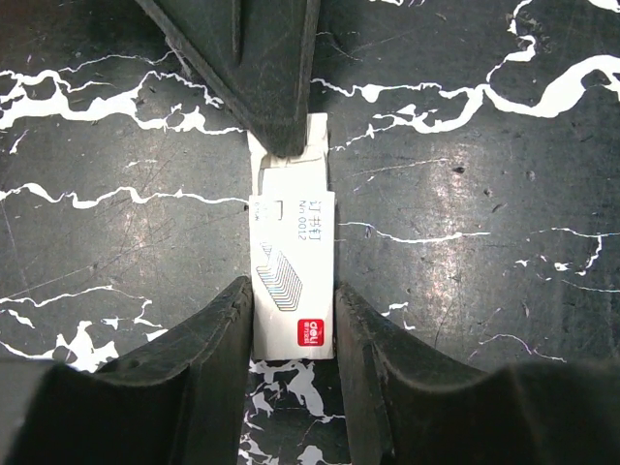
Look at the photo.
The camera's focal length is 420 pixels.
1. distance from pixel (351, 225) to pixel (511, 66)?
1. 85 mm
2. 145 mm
1
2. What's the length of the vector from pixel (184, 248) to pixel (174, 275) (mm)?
11 mm.
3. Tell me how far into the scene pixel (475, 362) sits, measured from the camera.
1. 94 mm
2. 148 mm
2
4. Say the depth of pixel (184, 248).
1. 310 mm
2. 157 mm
2
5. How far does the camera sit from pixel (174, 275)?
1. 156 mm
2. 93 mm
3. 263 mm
1
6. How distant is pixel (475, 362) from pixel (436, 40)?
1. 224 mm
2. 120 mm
2
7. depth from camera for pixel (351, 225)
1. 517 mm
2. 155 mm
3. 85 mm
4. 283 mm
2
